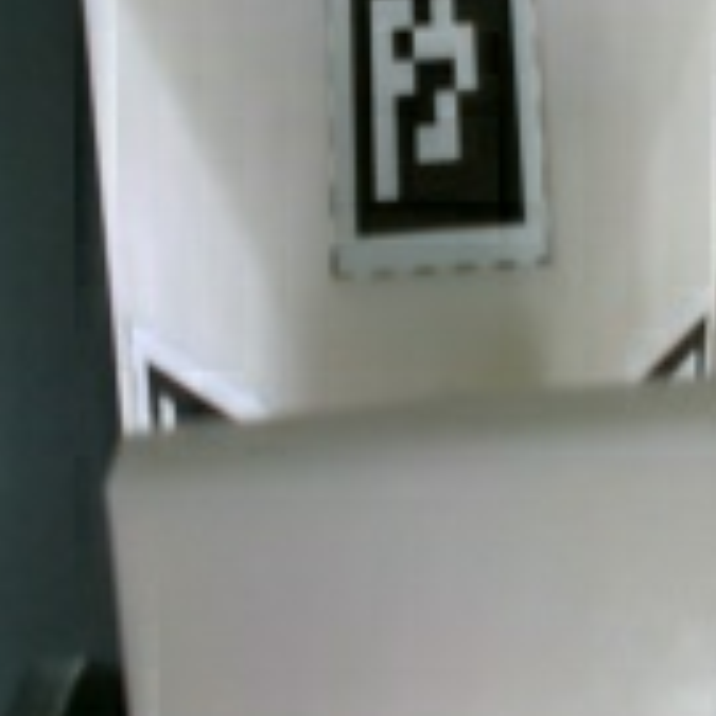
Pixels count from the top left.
From this vantage point, how far off is the spot at pixel [151, 129]? (Unit: centimeters) 10.8 centimetres
From this vantage point, how far off is the spot at pixel [617, 548]? (Unit: centimeters) 8.3 centimetres
From this vantage point, how far off is the spot at pixel [336, 395]? (Unit: centimeters) 11.0 centimetres
From this vantage point, how far off is the spot at pixel [522, 257]? (Unit: centimeters) 10.9 centimetres
From this vantage point, how far off is the spot at pixel [517, 347]? (Unit: centimeters) 11.0 centimetres
From this vantage point, how far off is the spot at pixel [633, 639]? (Unit: centimeters) 8.5 centimetres
Check whether the distance from the camera to the spot at pixel [172, 50] exceeds 7 centimetres. (Y/N) Y
